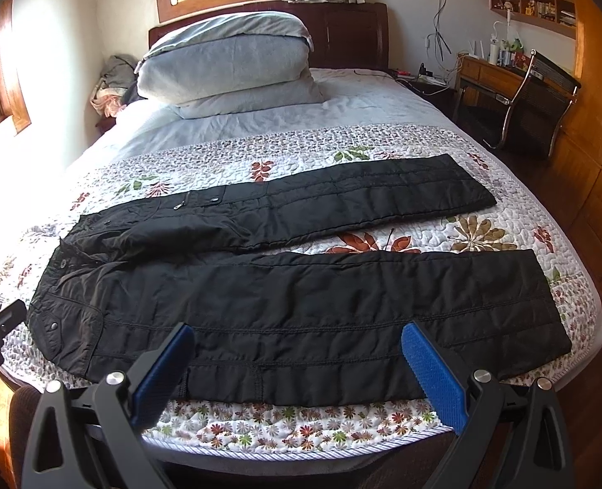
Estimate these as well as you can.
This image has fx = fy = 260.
- Which of the point at (441, 178) and the point at (389, 78) is at the greater distance from the camera?
- The point at (389, 78)
- Work out how far the point at (221, 304) is from the camera's viewpoint. Answer in cm.
- 32.1 centimeters
- Could you work out the distance between the point at (130, 147) and the point at (441, 178) in cm?
- 104.8 centimeters
- Need to know how much deeper the point at (386, 154) is than the point at (340, 391). Answer in cm.
- 35.0 centimeters
- Depth ordering question: the point at (424, 84) in front of the point at (130, 147) relative to the camera? Answer yes or no.
- No
- Estimate how far the point at (389, 78) lies from the point at (386, 154) in the physical scene. Answer in cm.
- 115.9 centimeters
